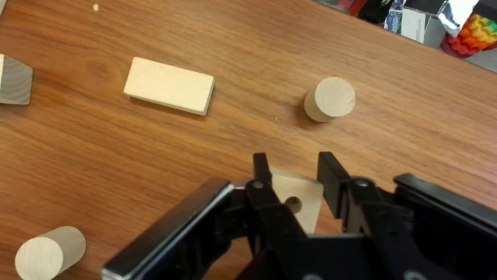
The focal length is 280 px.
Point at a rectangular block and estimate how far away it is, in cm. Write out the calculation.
Pixel: (169, 86)
Opposite edges: (128, 75), (210, 96)
Size in the image = √((210 − 128)² + (96 − 75)²) = 85 px
Real size ≈ 6.1 cm
Depth = focal length × real size / size in the image = 280 × 6.1 / 85 = 20.1 cm
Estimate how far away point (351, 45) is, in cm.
23.3
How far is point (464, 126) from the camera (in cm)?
23.1
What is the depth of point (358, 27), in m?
0.235
